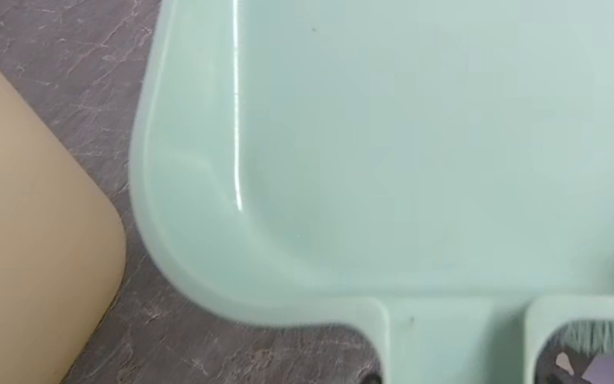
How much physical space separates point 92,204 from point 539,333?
27.4 cm

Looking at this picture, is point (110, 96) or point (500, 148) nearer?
point (500, 148)

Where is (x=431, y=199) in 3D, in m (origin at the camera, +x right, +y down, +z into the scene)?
(0.030, 0.002, 0.125)

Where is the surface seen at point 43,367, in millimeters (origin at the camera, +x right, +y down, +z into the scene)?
(-114, 72, 306)

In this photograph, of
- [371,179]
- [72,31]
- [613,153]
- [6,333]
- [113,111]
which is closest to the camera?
[613,153]

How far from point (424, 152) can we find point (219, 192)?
49 millimetres

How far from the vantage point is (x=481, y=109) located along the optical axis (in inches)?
4.80

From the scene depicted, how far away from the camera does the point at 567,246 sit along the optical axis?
11.3cm

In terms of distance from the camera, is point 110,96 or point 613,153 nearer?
point 613,153

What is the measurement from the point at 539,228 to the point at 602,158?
0.071 feet

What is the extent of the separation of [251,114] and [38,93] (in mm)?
348

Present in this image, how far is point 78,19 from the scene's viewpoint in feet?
1.568

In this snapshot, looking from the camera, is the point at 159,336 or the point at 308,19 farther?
the point at 159,336

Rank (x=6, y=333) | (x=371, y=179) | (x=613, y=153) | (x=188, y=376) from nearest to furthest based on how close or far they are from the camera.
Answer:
(x=613, y=153) < (x=371, y=179) < (x=6, y=333) < (x=188, y=376)

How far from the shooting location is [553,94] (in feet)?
0.379

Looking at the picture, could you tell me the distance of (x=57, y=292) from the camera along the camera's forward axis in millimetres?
297

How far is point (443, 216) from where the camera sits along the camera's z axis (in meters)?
0.124

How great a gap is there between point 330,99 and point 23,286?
194mm

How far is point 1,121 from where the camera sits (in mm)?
249

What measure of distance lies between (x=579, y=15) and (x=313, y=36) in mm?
69

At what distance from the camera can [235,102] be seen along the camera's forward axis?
14.4 centimetres

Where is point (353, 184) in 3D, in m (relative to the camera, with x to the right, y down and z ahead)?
(0.012, -0.002, 0.133)

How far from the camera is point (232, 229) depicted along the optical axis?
13.5cm
